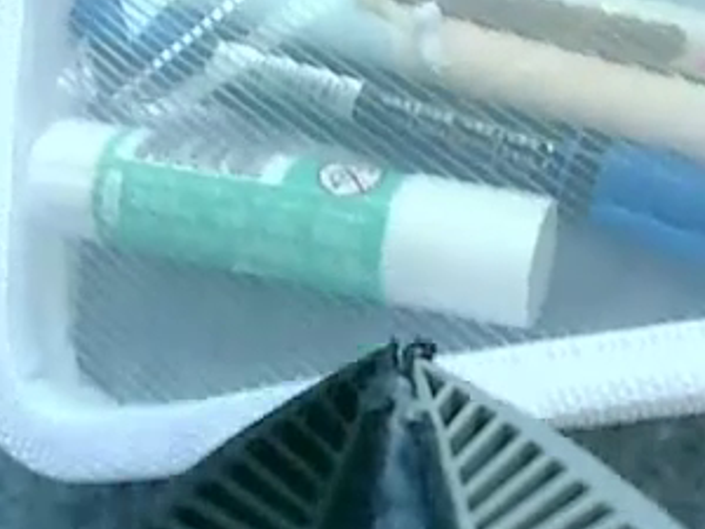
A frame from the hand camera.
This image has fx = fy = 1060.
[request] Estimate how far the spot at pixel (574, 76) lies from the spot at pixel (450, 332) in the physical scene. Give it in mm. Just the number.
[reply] 47
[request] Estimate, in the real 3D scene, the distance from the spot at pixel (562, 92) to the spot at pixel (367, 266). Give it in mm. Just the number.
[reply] 44
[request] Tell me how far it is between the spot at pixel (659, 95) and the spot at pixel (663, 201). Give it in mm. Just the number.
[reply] 18
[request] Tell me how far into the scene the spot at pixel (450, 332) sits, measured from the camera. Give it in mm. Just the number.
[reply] 165
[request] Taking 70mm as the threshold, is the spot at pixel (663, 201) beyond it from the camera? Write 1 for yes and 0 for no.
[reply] 1
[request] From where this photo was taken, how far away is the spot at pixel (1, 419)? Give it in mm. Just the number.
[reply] 165
